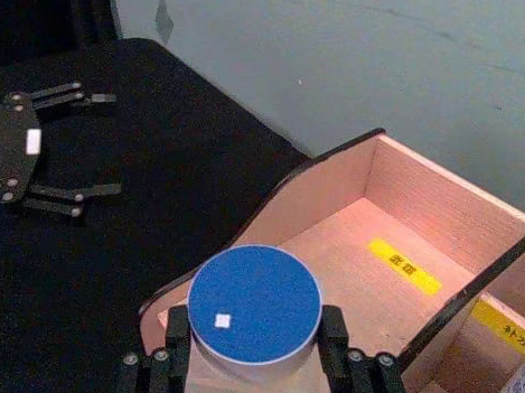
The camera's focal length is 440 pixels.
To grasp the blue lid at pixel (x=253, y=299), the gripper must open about 4.5cm.
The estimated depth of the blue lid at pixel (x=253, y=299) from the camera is 14.9cm.
